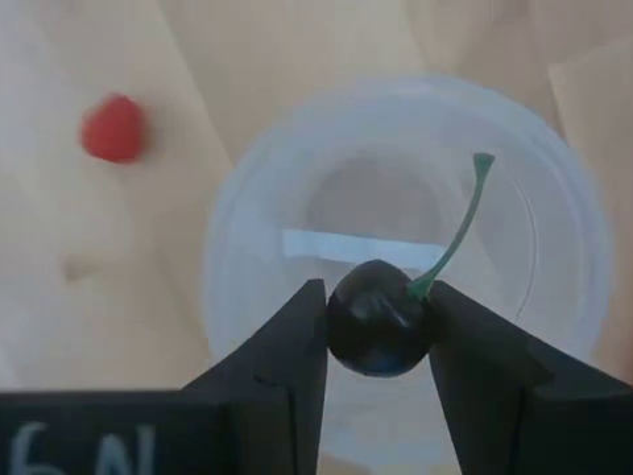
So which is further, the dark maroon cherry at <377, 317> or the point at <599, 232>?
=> the point at <599, 232>
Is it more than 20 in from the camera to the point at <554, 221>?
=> no
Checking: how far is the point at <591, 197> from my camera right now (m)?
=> 0.186 m
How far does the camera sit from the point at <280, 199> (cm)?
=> 19.0 cm
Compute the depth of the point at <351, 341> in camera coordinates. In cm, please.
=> 9.3 cm
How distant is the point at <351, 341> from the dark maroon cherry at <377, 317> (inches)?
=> 0.3 in
